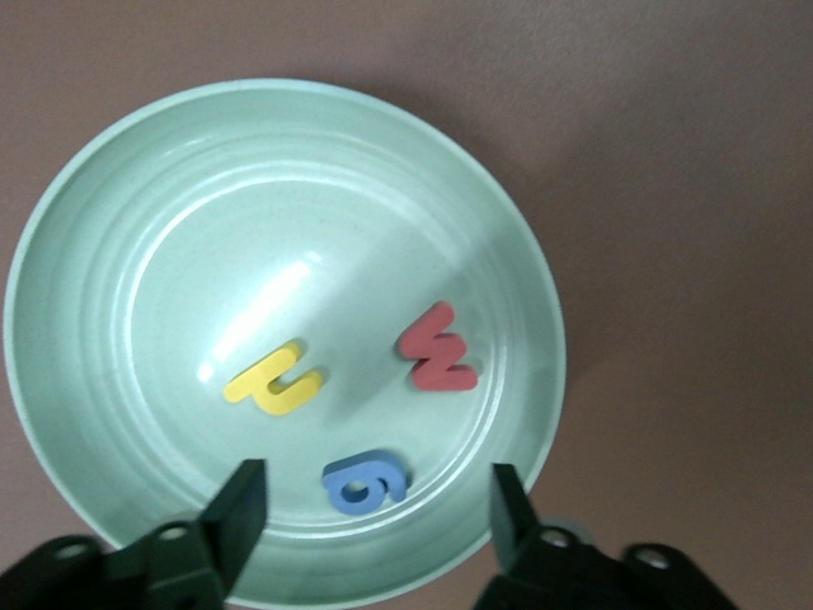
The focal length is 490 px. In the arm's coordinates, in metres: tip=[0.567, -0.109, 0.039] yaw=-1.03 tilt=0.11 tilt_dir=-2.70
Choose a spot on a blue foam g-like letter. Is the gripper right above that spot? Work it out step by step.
Blue foam g-like letter: pixel (367, 482)
Where the gripper would land: (386, 439)
Error right in the image: about -0.008 m
Error up in the image: about -0.016 m
Image right, in the arm's axes = (cos(yaw), sin(yaw)) = (cos(-1.03), sin(-1.03)) = (0.515, -0.857)
Image up, in the arm's axes = (-sin(yaw), cos(yaw)) = (0.857, 0.515)
Move = error right * image right + error up * image up = -0.008 * (0.515, -0.857) + (-0.016) * (0.857, 0.515) = (-0.018, -0.001) m
Goal = tip + move = (0.567, -0.109) + (-0.018, -0.001) = (0.549, -0.110) m
Distance to move = sqrt((-0.018)^2 + (-0.001)^2) = 0.018 m
Lined up (within 0.02 m)? 0.018 < 0.02, so yes
